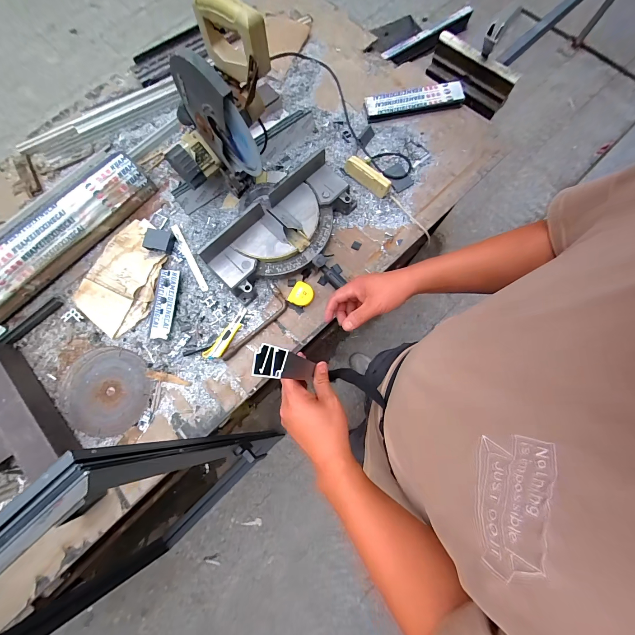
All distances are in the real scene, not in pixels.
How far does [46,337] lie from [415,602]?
3.651ft

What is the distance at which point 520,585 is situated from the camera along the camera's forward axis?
0.593 feet

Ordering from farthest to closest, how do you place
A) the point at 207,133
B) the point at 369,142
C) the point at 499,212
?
the point at 499,212 → the point at 369,142 → the point at 207,133

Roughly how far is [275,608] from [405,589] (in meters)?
1.414

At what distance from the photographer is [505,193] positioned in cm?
184.0

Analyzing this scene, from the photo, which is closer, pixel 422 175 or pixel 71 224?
pixel 71 224

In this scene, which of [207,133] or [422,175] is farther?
[422,175]

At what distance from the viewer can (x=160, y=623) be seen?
50.09 inches

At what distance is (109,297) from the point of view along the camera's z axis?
2.988 ft

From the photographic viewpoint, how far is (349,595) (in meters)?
1.309

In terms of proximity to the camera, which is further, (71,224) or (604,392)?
(71,224)

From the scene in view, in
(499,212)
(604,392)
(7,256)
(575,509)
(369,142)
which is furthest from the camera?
(499,212)

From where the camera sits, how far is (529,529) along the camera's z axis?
188 mm

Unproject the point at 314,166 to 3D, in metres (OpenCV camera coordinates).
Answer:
(-0.009, -0.456, 0.899)

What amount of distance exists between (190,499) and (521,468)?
1.500 meters

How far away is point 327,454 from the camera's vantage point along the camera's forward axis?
0.392 metres

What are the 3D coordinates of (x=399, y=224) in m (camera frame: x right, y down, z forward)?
(0.264, -0.299, 0.959)

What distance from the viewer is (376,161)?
1.011 metres

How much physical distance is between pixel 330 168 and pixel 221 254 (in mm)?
454

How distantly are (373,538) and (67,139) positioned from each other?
1414 millimetres

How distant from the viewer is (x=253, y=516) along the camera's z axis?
53.26 inches

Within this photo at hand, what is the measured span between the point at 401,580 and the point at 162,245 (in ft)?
3.108

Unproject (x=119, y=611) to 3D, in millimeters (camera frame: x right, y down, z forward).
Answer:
(-845, 1252, 1267)
